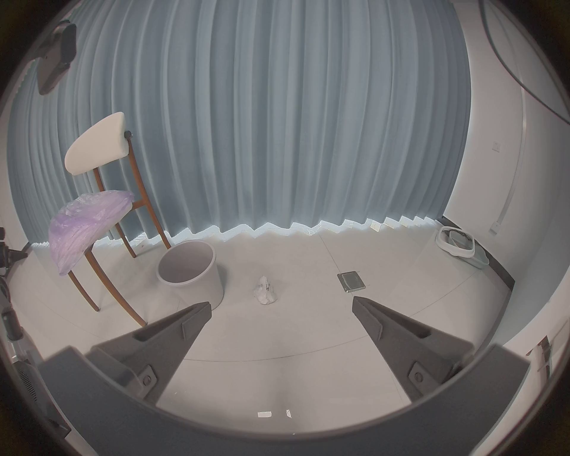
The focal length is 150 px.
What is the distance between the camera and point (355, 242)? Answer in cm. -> about 96.5 cm
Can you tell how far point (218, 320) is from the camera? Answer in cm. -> about 53.7 cm
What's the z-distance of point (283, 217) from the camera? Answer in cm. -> about 99.4 cm
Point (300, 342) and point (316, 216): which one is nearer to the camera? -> point (300, 342)
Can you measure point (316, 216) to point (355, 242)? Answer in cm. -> about 31.2 cm
